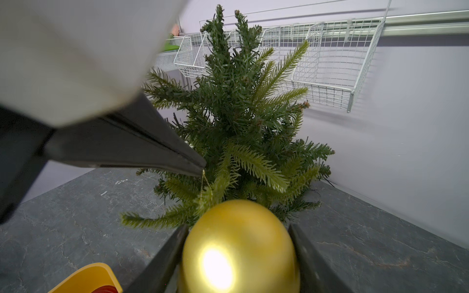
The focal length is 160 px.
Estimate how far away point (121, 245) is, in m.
0.392
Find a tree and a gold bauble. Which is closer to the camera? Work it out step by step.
Tree: at (238, 81), depth ≈ 18.5 cm
Gold bauble: at (240, 256), depth ≈ 6.8 cm
Comparison: 6.8 < 18.5
Closer to the camera: gold bauble
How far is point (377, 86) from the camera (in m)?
0.363
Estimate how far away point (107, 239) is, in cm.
40.6
